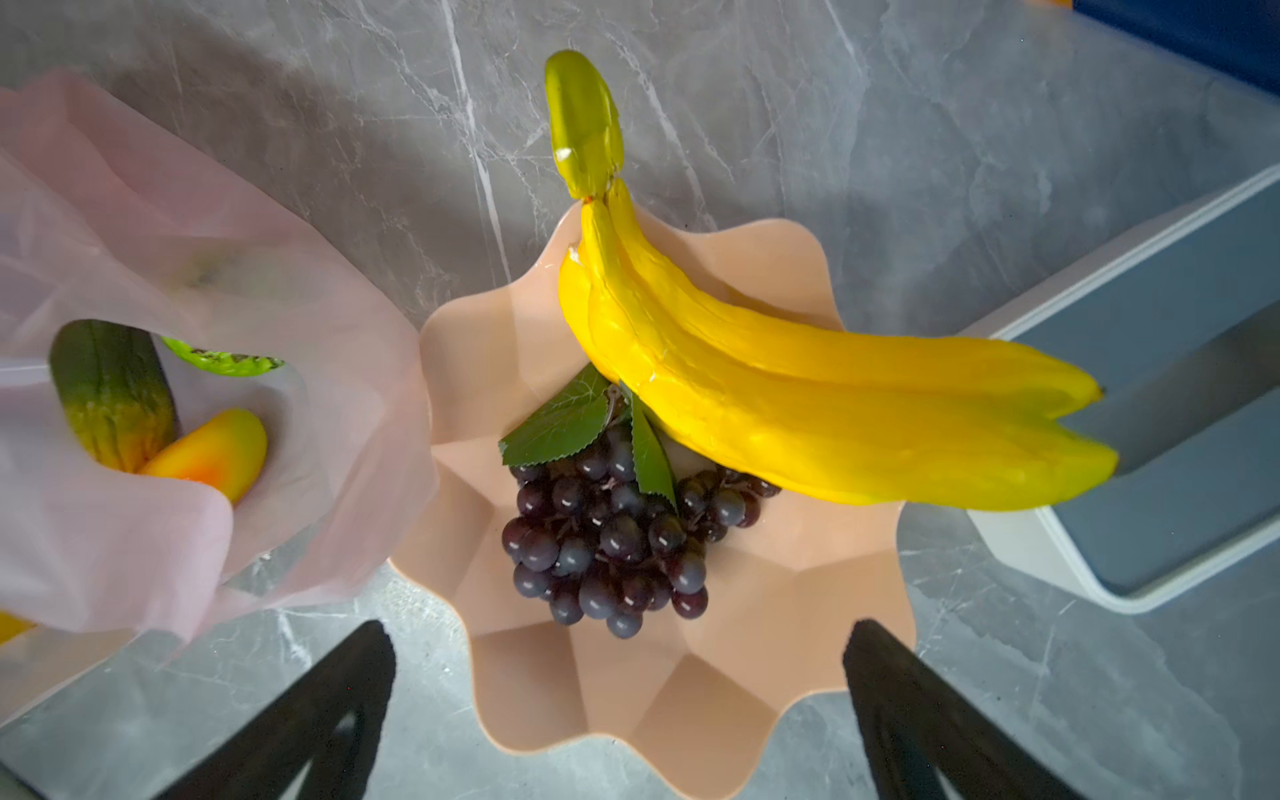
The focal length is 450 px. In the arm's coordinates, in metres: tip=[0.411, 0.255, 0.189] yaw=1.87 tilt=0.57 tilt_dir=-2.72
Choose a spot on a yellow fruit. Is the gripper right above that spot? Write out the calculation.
Yellow fruit: pixel (220, 454)
Spot straight below the gripper: (647, 531)
Gap right in the image ≈ -0.252 m
Gap up in the image ≈ 0.031 m
Image right, in the arm's axes = (cos(yaw), sin(yaw)) = (cos(1.87), sin(1.87)) = (-0.295, 0.956)
Image up, in the arm's axes = (-sin(yaw), cos(yaw)) = (-0.956, -0.295)
Move = gap right · image right + gap up · image up = -0.252 · (-0.295, 0.956) + 0.031 · (-0.956, -0.295) = (0.045, -0.250) m
Goal = tip + move = (0.411, 0.255) + (0.045, -0.250) = (0.456, 0.005) m
Length of the move = √(0.045² + (-0.250)²) = 0.254 m
Lined up (within 0.02 m)? 0.254 ≥ 0.02, so no
